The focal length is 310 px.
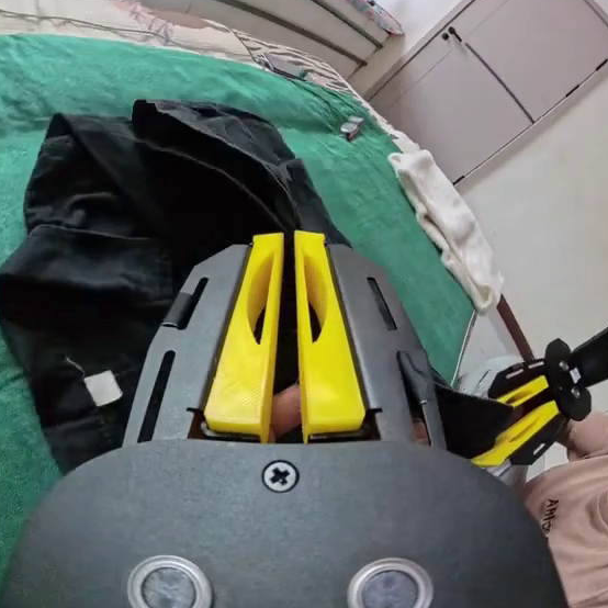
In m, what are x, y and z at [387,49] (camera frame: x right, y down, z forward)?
(0.716, -1.997, 1.869)

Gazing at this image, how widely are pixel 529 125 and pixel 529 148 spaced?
17.0cm

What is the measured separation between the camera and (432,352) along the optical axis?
0.534 m

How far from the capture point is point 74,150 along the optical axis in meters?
0.215

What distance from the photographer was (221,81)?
43.1cm

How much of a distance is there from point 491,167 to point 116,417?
8.439 feet

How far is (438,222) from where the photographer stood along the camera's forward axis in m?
0.763

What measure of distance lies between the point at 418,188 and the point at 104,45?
2.532 ft

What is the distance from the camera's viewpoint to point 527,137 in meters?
1.679

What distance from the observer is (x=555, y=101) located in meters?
1.415

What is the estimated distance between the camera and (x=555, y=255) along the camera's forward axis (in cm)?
193.7

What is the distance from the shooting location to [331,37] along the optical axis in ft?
5.083

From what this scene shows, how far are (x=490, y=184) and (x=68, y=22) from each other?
8.405ft

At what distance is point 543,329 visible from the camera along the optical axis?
87.63 inches

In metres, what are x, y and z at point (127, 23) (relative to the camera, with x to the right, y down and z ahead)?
(-0.331, -0.499, 0.350)

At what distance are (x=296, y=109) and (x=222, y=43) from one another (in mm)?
253

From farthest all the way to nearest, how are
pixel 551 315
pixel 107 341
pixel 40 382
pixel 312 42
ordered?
pixel 551 315 > pixel 312 42 > pixel 107 341 > pixel 40 382

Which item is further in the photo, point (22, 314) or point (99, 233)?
point (99, 233)

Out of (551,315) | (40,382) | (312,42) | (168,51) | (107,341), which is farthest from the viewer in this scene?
(551,315)

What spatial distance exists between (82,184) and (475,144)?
2.503 m

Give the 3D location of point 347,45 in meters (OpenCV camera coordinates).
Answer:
(0.341, -1.837, 1.697)

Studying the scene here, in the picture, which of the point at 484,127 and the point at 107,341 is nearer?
the point at 107,341

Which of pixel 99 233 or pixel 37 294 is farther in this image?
pixel 99 233
